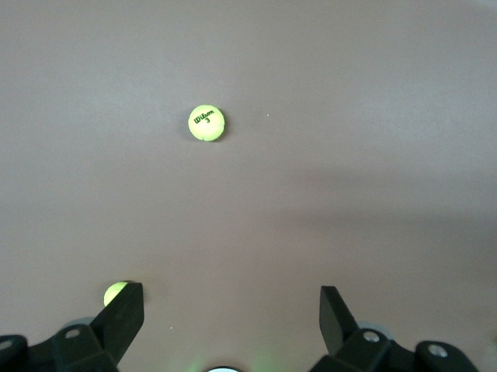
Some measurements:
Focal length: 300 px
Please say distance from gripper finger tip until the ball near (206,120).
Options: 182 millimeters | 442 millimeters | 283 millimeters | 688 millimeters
442 millimeters
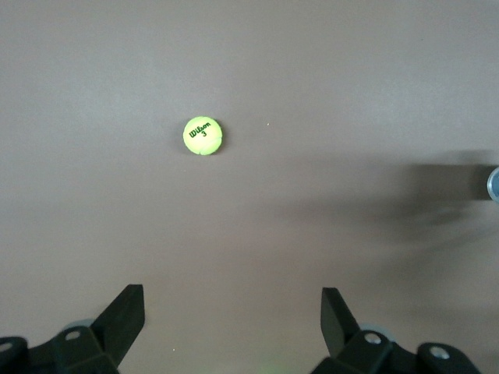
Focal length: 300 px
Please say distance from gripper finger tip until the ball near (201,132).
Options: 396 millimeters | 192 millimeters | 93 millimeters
396 millimeters
